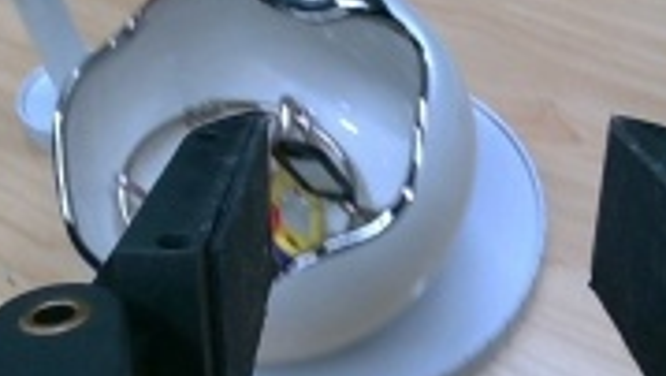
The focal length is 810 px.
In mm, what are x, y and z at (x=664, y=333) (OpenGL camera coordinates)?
(36, -16, -88)

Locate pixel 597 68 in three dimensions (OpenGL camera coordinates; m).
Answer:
(0.123, 0.055, -0.369)

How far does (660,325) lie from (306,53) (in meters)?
0.235

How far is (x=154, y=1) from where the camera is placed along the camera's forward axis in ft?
0.919

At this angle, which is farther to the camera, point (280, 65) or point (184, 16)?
point (280, 65)

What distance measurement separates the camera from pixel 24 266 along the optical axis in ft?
1.108

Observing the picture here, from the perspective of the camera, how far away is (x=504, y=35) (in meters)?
0.392

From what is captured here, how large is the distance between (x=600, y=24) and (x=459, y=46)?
7.1 cm

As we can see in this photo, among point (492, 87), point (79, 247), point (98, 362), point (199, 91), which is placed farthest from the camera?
point (492, 87)

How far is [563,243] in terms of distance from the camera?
0.310 metres

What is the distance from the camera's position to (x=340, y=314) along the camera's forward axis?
0.228 meters

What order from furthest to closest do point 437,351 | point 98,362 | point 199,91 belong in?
point 199,91
point 437,351
point 98,362

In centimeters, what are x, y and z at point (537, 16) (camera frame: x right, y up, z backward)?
(10.3, 8.6, -39.7)

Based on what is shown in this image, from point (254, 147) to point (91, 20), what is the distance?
0.372m

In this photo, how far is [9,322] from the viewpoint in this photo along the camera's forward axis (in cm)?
7.0

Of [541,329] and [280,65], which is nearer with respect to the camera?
[541,329]

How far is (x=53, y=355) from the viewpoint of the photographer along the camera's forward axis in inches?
2.58

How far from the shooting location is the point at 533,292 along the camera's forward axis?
298 mm

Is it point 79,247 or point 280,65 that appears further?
point 280,65

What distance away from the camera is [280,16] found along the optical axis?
29.7 cm

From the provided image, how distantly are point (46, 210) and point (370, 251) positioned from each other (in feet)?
0.635

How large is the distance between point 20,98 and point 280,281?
224 millimetres

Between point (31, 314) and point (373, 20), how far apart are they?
17.9cm
